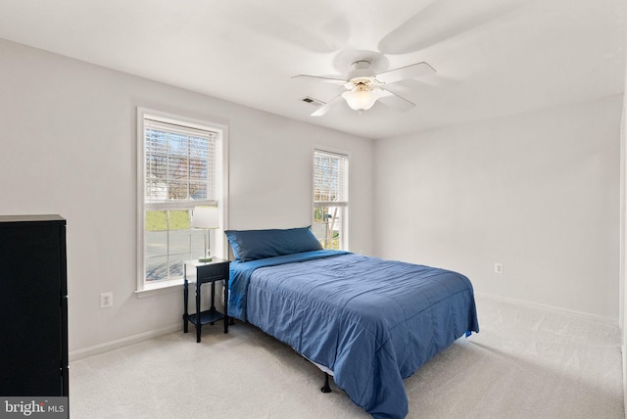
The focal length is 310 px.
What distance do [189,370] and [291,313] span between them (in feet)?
2.89

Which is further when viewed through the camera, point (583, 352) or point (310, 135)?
point (310, 135)

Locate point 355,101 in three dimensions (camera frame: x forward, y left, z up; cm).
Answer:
(255, -34, 89)

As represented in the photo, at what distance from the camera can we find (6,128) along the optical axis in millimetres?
2252

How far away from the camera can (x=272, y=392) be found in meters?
2.13

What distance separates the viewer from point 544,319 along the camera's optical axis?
11.3 ft

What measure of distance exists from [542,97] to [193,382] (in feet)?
14.1

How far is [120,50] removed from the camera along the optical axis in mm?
2391

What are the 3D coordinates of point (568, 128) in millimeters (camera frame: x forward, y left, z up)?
(3592, -2940, 931)

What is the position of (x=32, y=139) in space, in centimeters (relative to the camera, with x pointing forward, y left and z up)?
(235, 212, 53)

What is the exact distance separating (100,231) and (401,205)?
415 centimetres

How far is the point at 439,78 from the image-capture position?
2.88 m

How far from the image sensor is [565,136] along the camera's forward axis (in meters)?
3.61

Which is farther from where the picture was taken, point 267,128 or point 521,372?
point 267,128

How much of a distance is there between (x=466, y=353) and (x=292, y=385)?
5.05 feet

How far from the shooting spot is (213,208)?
3.26 meters

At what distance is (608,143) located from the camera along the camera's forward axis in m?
3.36

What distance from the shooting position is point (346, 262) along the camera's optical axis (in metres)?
3.31

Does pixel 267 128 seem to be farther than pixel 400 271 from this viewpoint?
Yes

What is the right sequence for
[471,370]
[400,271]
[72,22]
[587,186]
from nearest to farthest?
[72,22], [471,370], [400,271], [587,186]

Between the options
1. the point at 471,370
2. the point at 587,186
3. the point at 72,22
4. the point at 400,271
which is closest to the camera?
the point at 72,22

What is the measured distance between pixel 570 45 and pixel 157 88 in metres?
3.44

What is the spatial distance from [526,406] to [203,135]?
3.59 meters
